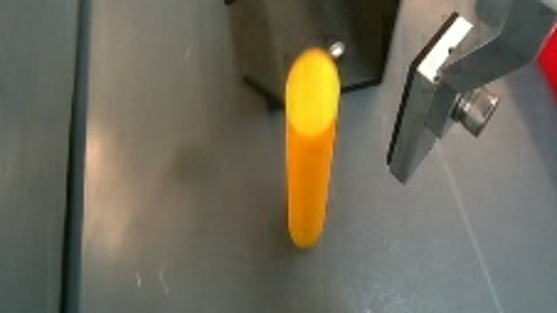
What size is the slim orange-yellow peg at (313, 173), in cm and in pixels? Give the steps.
True span: about 10.1 cm
Endpoints: (313, 50), (313, 245)
Span in the image = 245 - 50 = 195 px
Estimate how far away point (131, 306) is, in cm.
22.6
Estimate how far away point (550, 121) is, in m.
0.28
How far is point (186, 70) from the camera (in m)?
0.30
